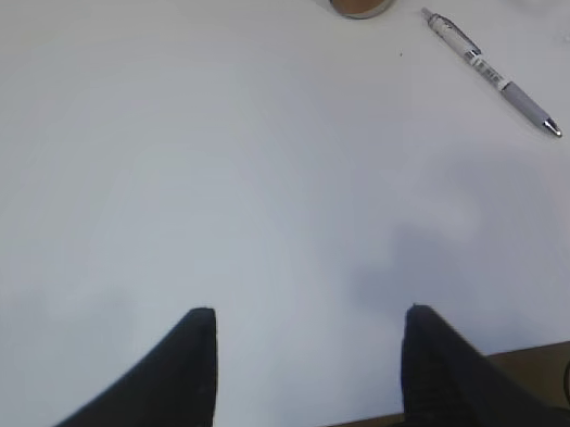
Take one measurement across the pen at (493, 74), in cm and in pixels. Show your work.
True size ≈ 14.7 cm
Opposite edges: (424, 8), (558, 136)
Size in the image = sqrt((558 - 424)^2 + (136 - 8)^2) = 185 px
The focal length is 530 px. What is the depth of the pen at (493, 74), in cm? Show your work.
Distance from the camera = focal length * true size / size in the image = 530 * 14.7 / 185 = 42.1 cm
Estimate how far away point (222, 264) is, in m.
0.365
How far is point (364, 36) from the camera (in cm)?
43.1
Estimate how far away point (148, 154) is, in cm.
39.6
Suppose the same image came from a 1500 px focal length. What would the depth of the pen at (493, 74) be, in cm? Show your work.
Distance from the camera = focal length * true size / size in the image = 1500 * 14.7 / 185 = 119.2 cm
